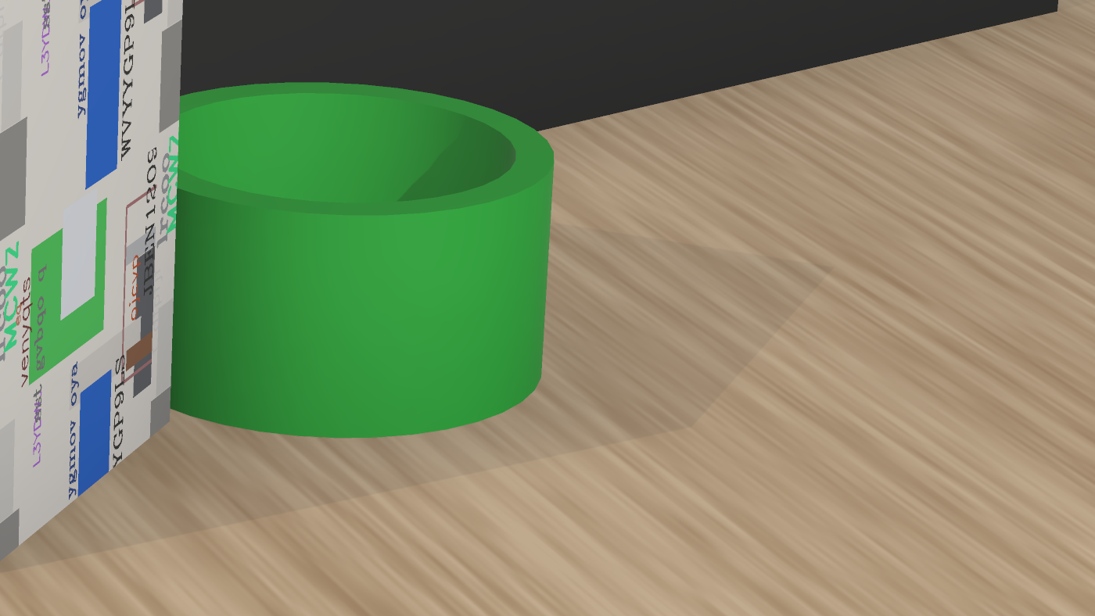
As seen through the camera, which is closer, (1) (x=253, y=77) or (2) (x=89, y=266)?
(2) (x=89, y=266)

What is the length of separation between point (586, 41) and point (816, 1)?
8.5cm

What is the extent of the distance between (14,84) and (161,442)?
0.118m

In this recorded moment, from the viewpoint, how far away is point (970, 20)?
1.270 metres

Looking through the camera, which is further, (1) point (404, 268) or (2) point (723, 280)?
(2) point (723, 280)

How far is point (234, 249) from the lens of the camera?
946mm

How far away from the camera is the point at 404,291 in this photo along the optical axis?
94.8 cm

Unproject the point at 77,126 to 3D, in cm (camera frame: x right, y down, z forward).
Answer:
(-8.9, -3.4, 88.5)

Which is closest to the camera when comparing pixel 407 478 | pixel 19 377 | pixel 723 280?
pixel 19 377

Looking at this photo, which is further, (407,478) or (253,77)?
(253,77)

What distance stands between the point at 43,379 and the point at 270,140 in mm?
144

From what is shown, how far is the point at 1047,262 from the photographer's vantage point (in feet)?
3.571

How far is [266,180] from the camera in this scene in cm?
102.1

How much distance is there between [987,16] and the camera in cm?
127.5

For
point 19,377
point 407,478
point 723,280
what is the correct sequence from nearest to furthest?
point 19,377 → point 407,478 → point 723,280

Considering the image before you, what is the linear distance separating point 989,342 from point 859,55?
22.2cm

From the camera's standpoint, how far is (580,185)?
44.22 inches

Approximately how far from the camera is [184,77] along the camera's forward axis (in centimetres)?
107.5

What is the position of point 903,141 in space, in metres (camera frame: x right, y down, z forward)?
(0.089, -0.042, 1.172)

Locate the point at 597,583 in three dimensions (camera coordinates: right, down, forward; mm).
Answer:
(9, 53, 891)

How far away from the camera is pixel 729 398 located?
3.249 feet

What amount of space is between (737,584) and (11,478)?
0.140 meters

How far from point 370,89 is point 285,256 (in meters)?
0.089
